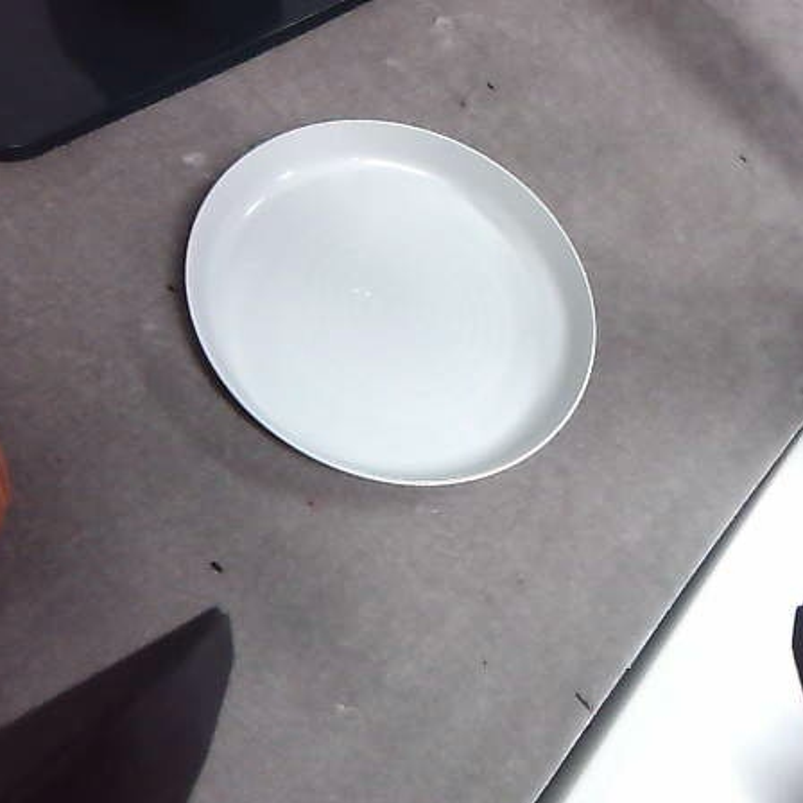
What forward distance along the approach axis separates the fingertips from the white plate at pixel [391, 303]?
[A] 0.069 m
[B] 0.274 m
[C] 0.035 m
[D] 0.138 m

[B] 0.274 m

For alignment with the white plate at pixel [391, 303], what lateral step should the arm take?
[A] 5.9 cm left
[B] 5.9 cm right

[A] 5.9 cm left

